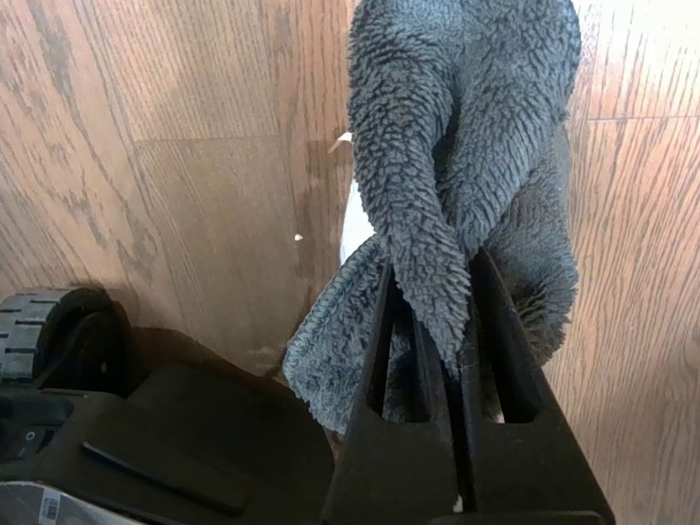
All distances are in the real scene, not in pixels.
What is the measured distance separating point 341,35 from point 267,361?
1.097ft

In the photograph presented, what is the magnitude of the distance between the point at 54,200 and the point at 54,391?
0.609 feet

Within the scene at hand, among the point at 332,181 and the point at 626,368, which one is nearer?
the point at 332,181

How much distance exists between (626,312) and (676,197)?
12.6 cm

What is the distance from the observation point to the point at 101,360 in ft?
1.74

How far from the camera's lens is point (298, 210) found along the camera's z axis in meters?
0.49

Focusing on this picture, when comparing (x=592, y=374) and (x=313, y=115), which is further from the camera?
(x=592, y=374)

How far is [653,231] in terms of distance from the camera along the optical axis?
469 millimetres

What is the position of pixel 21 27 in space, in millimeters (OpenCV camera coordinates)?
(-257, -184, 436)

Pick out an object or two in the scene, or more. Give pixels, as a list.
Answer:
- cloth [459, 140]

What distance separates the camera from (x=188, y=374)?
55.5 cm

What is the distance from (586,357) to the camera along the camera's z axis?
0.54 m

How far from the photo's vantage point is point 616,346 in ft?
1.75

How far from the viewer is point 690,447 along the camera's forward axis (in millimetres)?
593

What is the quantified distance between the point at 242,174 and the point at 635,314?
406mm

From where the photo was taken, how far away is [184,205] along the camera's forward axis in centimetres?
49.8

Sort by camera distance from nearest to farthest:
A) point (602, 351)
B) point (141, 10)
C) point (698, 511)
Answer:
point (141, 10) → point (602, 351) → point (698, 511)

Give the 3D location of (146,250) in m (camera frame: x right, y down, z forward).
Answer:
(-0.195, -0.012, 0.526)
